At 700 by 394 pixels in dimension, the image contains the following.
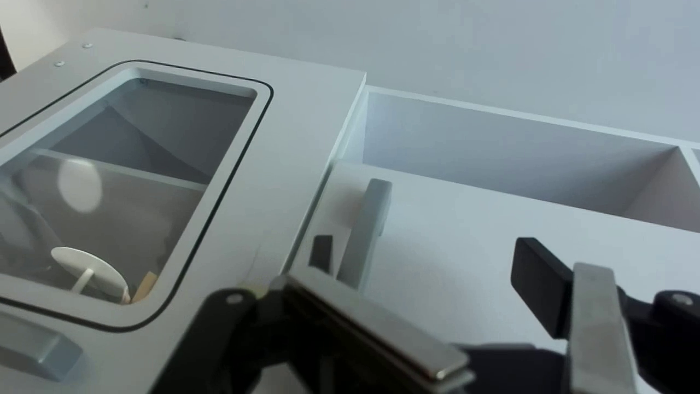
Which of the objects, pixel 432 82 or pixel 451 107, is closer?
pixel 451 107

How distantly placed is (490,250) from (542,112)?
0.742 ft

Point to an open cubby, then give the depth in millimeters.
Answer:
[492,148], 340 millimeters

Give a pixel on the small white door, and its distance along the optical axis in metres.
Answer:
[438, 229], 0.227 metres

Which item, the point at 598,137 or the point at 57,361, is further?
the point at 598,137

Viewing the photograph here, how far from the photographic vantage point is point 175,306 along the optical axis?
0.585 ft

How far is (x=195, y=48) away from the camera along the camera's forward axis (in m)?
0.341

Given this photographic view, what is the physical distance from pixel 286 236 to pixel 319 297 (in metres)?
0.110

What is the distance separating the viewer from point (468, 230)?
0.749 ft

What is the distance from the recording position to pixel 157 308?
6.96 inches

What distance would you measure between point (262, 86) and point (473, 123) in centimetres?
17.1

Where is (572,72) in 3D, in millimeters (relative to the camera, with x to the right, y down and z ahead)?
(194, -112, 353)

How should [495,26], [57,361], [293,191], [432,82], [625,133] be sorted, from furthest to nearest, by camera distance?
[432,82] > [495,26] > [625,133] > [293,191] > [57,361]

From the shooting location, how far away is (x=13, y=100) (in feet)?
0.919

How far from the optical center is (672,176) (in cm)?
30.4

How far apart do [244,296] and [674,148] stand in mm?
343

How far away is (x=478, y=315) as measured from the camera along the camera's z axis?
192 millimetres

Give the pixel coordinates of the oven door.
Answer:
(295, 136)

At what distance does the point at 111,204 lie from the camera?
0.232 meters

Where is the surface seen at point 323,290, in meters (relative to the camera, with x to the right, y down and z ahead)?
(-0.007, 0.024, 0.104)
